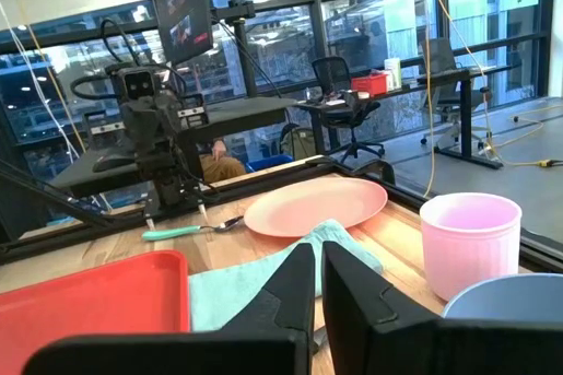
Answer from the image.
- What's the left-right separation from the fingertips to the blue round bowl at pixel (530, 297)?
- right 17.5 cm
- how far till the fingertips are even with the blue round bowl
- roughly 12.2 cm
- How much higher or lower than the tool line is the blue round bowl, as seen by the wrist camera?
- down 10.7 cm
